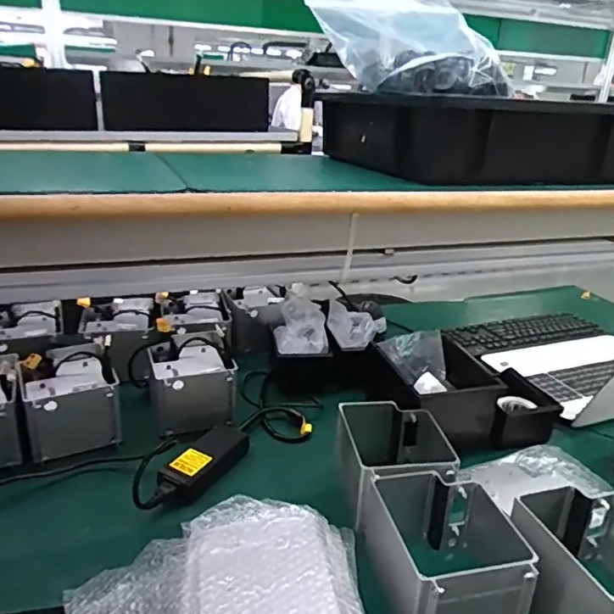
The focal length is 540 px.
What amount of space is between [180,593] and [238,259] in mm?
318

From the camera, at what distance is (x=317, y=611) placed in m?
0.50

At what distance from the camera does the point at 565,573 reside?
55.8 centimetres

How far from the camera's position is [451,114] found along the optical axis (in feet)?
1.62

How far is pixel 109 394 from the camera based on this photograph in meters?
0.77

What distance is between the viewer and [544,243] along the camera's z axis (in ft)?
1.96

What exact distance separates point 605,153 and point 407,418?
41.7 centimetres

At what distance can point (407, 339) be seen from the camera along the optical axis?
921mm

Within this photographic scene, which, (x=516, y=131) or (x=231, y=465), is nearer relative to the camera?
(x=516, y=131)

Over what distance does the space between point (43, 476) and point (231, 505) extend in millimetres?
286

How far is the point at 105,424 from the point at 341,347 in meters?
0.42

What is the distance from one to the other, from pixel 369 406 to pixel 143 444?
344 mm

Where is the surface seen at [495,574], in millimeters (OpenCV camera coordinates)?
(180, 255, 519)

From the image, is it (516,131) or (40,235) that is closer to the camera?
(40,235)

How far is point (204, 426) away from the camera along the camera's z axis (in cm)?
84.7

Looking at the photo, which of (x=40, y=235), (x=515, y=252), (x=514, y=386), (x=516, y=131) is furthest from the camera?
(x=514, y=386)

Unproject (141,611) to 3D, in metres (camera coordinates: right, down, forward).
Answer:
(-0.160, 0.294, 0.525)

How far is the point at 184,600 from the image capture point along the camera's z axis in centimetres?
50.1

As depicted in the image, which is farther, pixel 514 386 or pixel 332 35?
pixel 514 386

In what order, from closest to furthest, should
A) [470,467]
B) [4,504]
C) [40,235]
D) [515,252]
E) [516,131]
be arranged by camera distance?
[40,235] → [516,131] → [515,252] → [4,504] → [470,467]

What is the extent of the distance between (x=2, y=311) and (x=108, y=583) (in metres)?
0.52

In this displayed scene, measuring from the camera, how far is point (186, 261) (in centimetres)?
44.0

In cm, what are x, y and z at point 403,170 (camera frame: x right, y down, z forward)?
(9.3, -13.1, 52.4)
